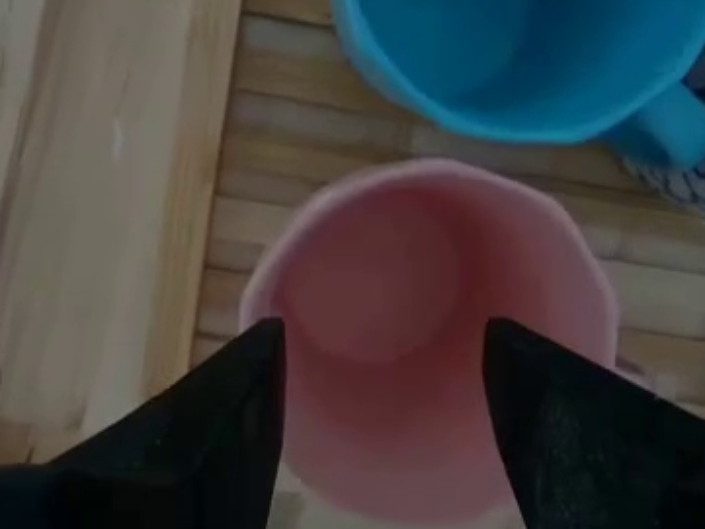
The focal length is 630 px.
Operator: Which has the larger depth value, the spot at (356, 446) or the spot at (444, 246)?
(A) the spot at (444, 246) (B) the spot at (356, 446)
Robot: (A)
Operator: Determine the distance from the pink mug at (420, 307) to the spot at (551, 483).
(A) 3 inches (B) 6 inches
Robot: (B)
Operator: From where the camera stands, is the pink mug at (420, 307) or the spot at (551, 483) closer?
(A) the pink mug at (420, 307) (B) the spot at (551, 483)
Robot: (B)
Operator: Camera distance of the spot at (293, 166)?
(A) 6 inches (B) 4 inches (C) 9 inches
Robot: (C)
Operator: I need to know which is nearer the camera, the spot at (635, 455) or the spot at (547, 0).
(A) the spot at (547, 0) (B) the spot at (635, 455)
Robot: (B)
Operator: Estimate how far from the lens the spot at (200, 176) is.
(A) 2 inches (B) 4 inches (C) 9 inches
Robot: (C)
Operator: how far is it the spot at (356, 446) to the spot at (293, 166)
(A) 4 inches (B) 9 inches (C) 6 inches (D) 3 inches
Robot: (A)
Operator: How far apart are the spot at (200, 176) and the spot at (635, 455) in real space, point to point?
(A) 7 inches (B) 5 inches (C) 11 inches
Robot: (A)
